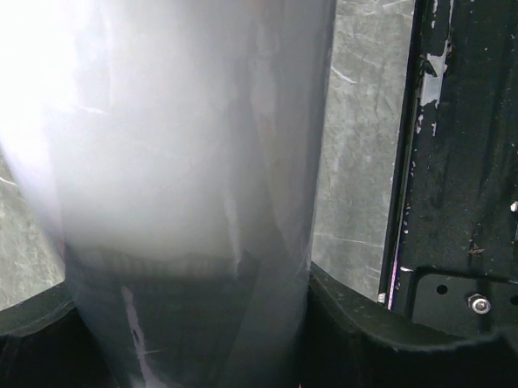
Tell me the sideways distance I'd have to cover to line up with the tube at (151, 100).
=> 0.5 cm left.
